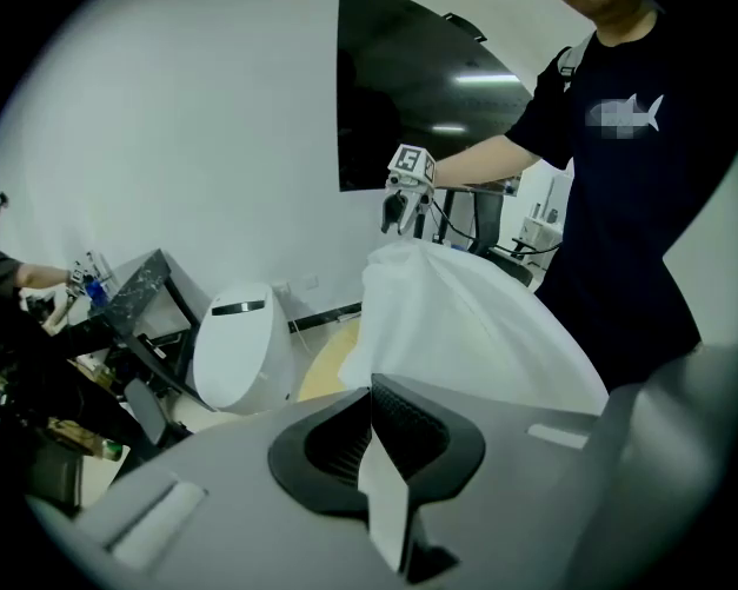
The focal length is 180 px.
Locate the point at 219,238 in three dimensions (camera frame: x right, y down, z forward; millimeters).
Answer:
(-760, -285, 719)

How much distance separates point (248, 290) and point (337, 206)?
0.67 metres

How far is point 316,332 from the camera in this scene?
128.4 cm

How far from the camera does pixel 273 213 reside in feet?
2.56

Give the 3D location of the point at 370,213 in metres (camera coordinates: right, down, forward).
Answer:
(0.007, -0.489, 1.008)

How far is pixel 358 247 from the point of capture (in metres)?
1.11

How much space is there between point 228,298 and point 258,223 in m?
0.42

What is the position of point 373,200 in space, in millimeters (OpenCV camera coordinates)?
(28, -553, 965)

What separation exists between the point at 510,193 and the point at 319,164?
1.11 m

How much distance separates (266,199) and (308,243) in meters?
0.33

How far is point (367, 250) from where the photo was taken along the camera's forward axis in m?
1.16

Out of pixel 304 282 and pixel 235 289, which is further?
pixel 304 282

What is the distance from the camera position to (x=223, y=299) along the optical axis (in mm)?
784

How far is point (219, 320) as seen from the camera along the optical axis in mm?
706

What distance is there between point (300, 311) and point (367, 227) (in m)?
0.73

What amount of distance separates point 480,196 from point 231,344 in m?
1.77

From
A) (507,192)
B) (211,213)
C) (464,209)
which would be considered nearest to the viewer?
(211,213)

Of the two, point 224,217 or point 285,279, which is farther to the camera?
point 285,279

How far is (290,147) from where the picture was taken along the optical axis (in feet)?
2.07

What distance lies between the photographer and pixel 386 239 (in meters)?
1.17

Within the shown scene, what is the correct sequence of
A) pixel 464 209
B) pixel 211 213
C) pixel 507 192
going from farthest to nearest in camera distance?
pixel 464 209, pixel 507 192, pixel 211 213

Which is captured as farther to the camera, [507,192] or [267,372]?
[507,192]

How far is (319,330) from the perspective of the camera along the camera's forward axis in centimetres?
130.2
